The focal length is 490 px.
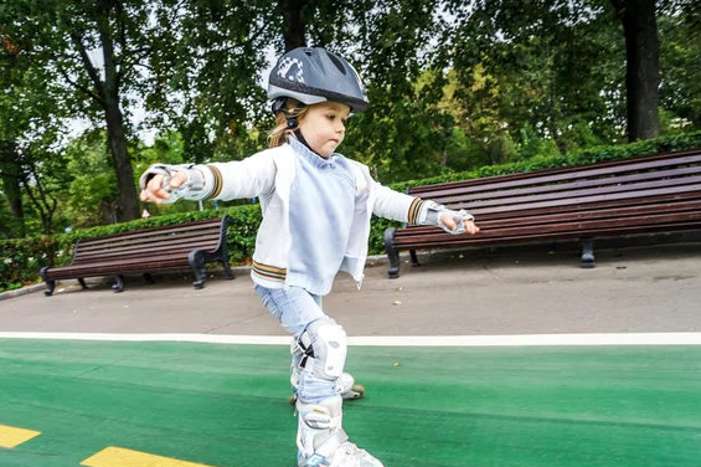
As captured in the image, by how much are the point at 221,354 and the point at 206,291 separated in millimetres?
3696

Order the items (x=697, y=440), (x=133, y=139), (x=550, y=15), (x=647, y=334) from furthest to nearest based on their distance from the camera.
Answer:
1. (x=133, y=139)
2. (x=550, y=15)
3. (x=647, y=334)
4. (x=697, y=440)

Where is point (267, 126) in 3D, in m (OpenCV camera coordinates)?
(-2.55, -3.28, 14.83)

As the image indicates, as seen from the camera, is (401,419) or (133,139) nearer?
(401,419)

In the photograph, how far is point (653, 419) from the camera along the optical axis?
229 centimetres

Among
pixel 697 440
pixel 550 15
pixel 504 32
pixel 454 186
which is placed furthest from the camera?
pixel 550 15

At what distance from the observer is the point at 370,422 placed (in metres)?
2.61

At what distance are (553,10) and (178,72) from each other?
8.87 m

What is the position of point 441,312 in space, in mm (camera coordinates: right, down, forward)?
(874, 761, 4688)

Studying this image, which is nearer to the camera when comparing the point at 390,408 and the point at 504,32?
the point at 390,408

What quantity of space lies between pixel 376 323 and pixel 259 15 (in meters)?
10.6

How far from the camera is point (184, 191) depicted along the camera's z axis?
171 cm

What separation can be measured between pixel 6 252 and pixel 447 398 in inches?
460

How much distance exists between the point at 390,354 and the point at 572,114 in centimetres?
2147

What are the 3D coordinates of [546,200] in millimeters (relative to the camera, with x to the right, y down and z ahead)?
(2567, -430, 6389)

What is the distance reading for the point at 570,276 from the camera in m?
5.35

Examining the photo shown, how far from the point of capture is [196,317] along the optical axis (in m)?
5.88

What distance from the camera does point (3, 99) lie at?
12291 millimetres

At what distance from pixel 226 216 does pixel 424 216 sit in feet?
21.4

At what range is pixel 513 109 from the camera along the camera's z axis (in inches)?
899

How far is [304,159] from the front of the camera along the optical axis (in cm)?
211

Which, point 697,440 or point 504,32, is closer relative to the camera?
point 697,440

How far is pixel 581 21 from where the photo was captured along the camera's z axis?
40.6 feet
